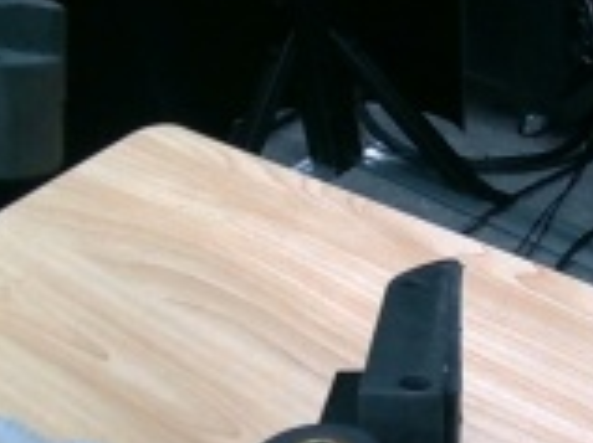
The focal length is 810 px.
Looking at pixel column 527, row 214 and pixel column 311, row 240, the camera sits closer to pixel column 311, row 240.
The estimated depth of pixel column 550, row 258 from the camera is 1.35 meters.
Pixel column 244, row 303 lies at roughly 0.46 meters from the camera.
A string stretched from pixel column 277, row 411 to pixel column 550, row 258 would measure 1.05 meters.
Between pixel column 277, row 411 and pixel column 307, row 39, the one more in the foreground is pixel column 277, row 411.
